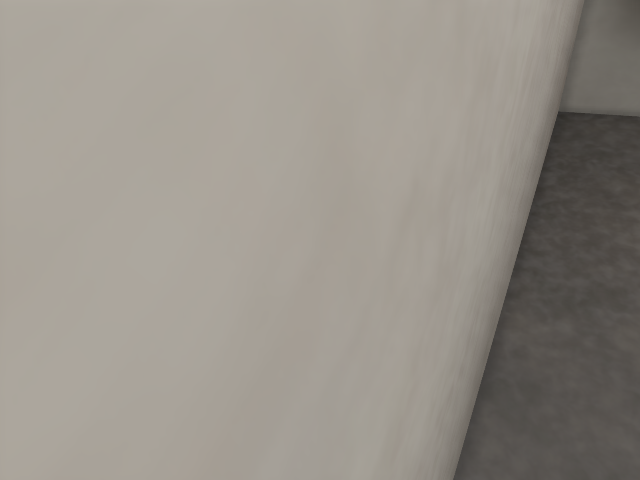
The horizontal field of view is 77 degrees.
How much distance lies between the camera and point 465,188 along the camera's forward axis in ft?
0.801

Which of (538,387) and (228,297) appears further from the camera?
(538,387)

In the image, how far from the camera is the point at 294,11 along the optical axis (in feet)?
0.224

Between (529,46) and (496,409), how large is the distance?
38.00 inches

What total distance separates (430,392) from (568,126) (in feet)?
6.001

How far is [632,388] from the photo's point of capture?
1012mm

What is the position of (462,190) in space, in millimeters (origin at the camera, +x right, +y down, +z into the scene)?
(85, -29, 237)

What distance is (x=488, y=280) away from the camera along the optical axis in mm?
550

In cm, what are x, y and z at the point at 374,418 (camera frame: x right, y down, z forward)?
(2.4, 8.0, 17.8)

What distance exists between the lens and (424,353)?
0.818 feet

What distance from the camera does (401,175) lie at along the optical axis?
5.34 inches

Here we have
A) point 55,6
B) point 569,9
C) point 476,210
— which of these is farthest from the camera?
point 569,9

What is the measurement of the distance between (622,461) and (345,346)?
45.36 inches

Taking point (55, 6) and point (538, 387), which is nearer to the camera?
point (55, 6)

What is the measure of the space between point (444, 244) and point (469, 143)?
0.058 metres

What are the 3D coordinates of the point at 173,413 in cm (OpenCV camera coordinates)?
(-2.4, 2.8, 6.5)

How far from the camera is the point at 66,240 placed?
4.4 cm

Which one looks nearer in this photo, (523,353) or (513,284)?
(523,353)

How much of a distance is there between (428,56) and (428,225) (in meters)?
0.076

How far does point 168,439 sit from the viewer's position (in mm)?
65

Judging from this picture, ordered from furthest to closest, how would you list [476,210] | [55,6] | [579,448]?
[579,448] → [476,210] → [55,6]

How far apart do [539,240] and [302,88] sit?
149.8 cm

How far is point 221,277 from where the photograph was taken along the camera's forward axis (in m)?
0.067
